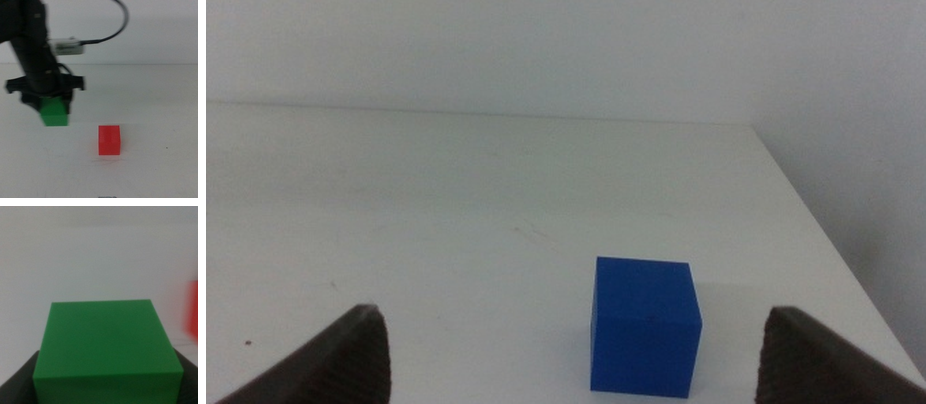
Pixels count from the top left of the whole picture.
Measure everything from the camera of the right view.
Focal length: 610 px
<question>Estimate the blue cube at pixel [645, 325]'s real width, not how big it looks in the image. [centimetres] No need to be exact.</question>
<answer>Around 5 cm, I'd say.</answer>
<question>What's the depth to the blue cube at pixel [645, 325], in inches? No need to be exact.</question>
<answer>I'd estimate 11 in.</answer>
